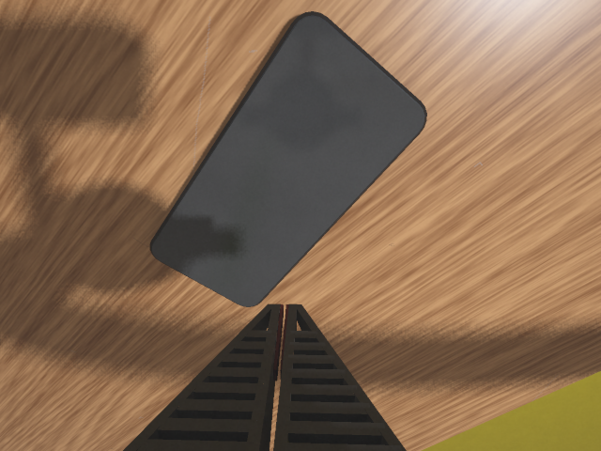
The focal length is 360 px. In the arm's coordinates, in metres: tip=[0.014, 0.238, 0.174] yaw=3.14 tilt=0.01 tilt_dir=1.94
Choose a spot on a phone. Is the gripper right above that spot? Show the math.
Phone: at (288, 163)
Where the gripper would land: (295, 189)
Offset right in the picture ≈ -0.004 m
Offset up in the picture ≈ 0.015 m
Picture right, in the arm's axes = (cos(yaw), sin(yaw)) = (cos(3.14), sin(3.14)) = (-1.000, 0.002)
Picture up, in the arm's axes = (-sin(yaw), cos(yaw)) = (-0.002, -1.000)
Move = offset right × picture right + offset up × picture up = -0.004 × (-1.000, 0.002) + 0.015 × (-0.002, -1.000) = (0.004, -0.015) m
Target = tip + move = (0.014, 0.238) + (0.004, -0.015) = (0.018, 0.223) m
Distance to move = √(0.004² + (-0.015)²) = 0.016 m
Lined up (within 0.02 m)? 0.016 < 0.02, so yes
